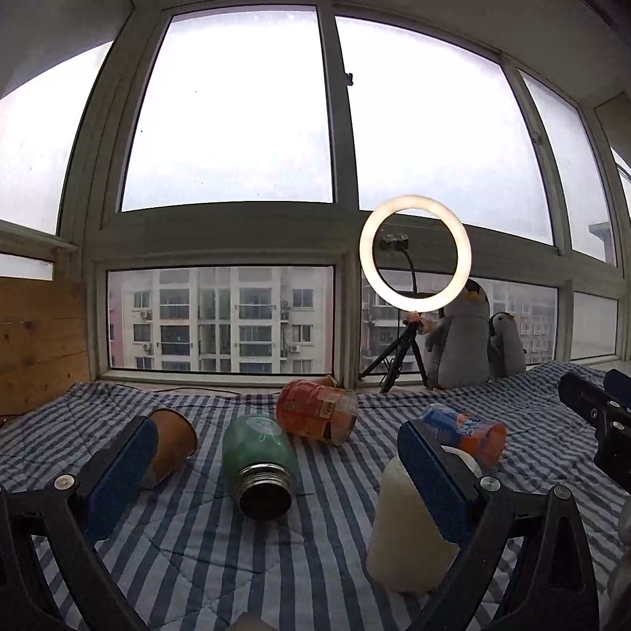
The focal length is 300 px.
Input: Would the left arm have the shorter reach to the brown paper cup near x=173, y=444, if arms stood at the photo's left and right edges?
Output: Yes
Input: Which thirds line could the brown paper cup near x=173, y=444 reach without crossing the centre of the frame: right or left?
Output: Left
Input: First claim: the white cup near x=408, y=524 is not nearer the camera than the green flask. Second claim: the green flask is not nearer the camera than the white cup near x=408, y=524. Which is mistaken, the second claim or the first claim?
Output: The first claim
Input: Moving at the same steady speed straight from the camera, which could the gripper reach last, the white cup near x=408, y=524 or the brown paper cup near x=173, y=444?
Output: The brown paper cup
Input: If the green flask and the white cup near x=408, y=524 swapped places, which way would the green flask have to move across the image, left or right?
Output: Right
